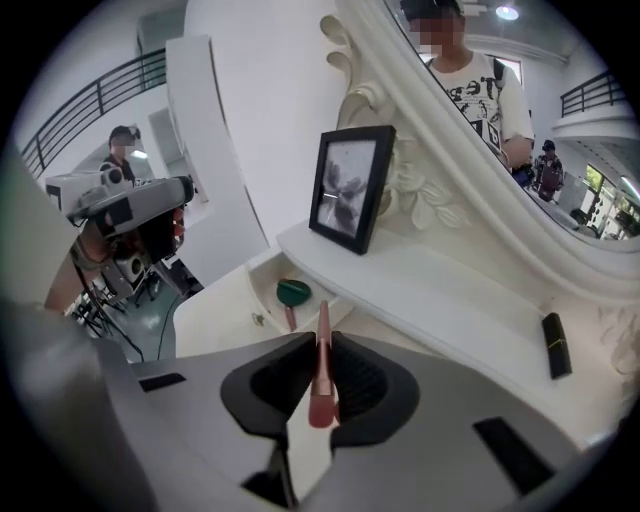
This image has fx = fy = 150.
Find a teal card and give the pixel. No teal card in this image.
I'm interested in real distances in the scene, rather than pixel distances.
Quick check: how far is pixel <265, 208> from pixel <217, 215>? Approx. 0.369 m.
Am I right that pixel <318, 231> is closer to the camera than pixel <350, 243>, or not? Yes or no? No.
